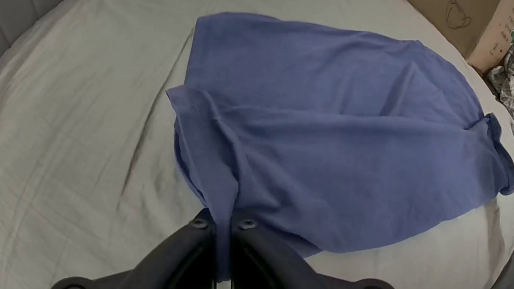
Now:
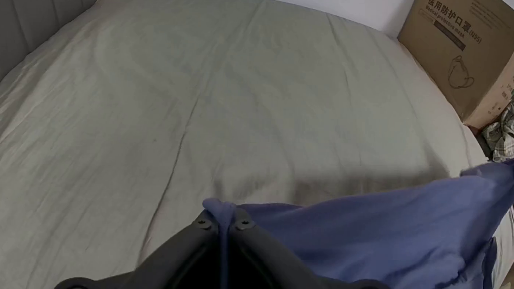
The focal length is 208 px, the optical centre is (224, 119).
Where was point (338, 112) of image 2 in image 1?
[331, 28]
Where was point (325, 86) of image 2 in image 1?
[318, 11]
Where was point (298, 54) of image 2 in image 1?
out of view
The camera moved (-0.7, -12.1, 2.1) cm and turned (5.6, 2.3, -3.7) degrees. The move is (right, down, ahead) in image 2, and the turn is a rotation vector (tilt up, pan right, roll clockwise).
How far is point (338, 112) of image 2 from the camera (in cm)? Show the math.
In image 1: (331, 28)
Lens distortion: too large to triangulate
Depth by eye ≈ 36.5 cm
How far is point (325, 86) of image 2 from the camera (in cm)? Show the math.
In image 1: (318, 11)
Lens distortion: too large to triangulate
Depth by eye ≈ 42.2 cm
